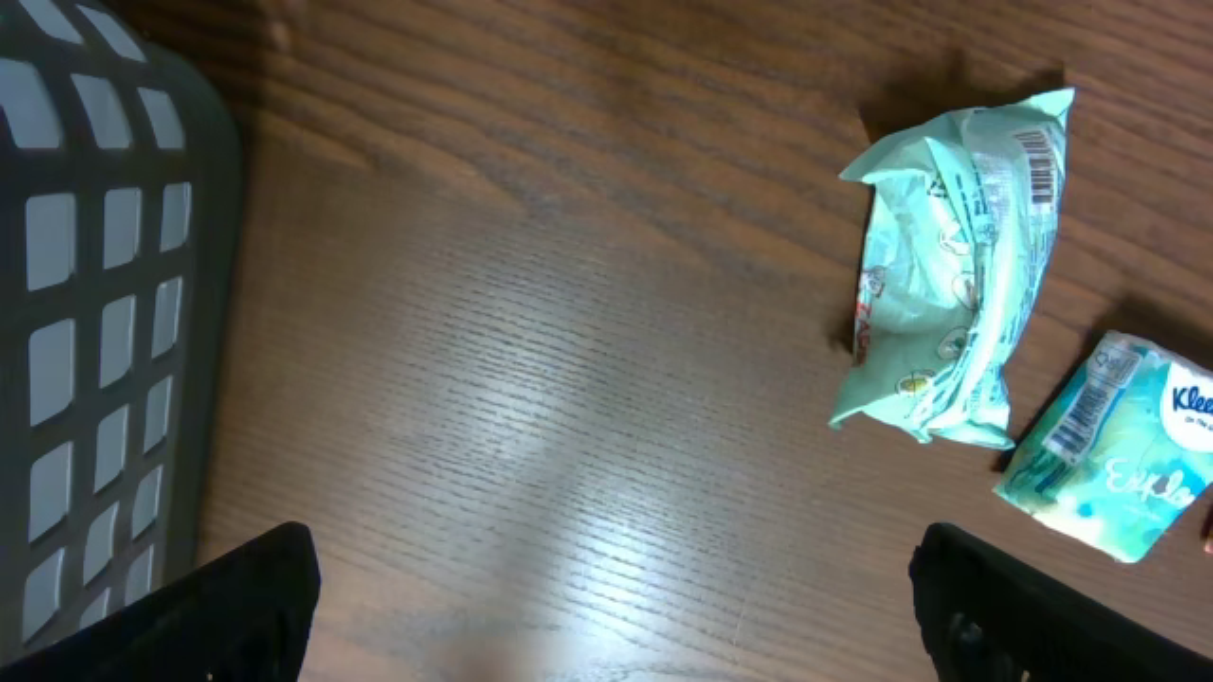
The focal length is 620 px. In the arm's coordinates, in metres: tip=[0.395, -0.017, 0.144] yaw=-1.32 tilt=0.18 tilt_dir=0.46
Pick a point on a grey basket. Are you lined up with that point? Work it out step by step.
Grey basket: at (120, 150)
Where the gripper would land: (623, 321)
Gap right in the picture ≈ -0.131 m
Gap up in the picture ≈ 0.062 m
Picture right, in the arm's axes = (cos(yaw), sin(yaw)) = (cos(-1.32), sin(-1.32)) = (0.248, -0.969)
Picture up, in the arm's axes = (-sin(yaw), cos(yaw)) = (0.969, 0.248)
Move = gap right × picture right + gap up × picture up = -0.131 × (0.248, -0.969) + 0.062 × (0.969, 0.248) = (0.028, 0.142) m
Goal = tip + move = (0.395, -0.017) + (0.028, 0.142) = (0.423, 0.125) m
Distance to move = √(0.028² + 0.142²) = 0.145 m
Lined up (within 0.02 m)? 0.145 ≥ 0.02, so no
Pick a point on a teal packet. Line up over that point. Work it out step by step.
Teal packet: at (967, 173)
Where the gripper would land: (623, 321)
Gap right in the picture ≈ 0.103 m
Gap up in the picture ≈ 0.058 m
Picture right, in the arm's axes = (cos(yaw), sin(yaw)) = (cos(-1.32), sin(-1.32)) = (0.248, -0.969)
Picture up, in the arm's axes = (-sin(yaw), cos(yaw)) = (0.969, 0.248)
Move = gap right × picture right + gap up × picture up = 0.103 × (0.248, -0.969) + 0.058 × (0.969, 0.248) = (0.082, -0.085) m
Goal = tip + move = (0.395, -0.017) + (0.082, -0.085) = (0.477, -0.102) m
Distance to move = √(0.082² + (-0.085)²) = 0.118 m
Lined up already (within 0.02 m)? 0.118 ≥ 0.02, so no
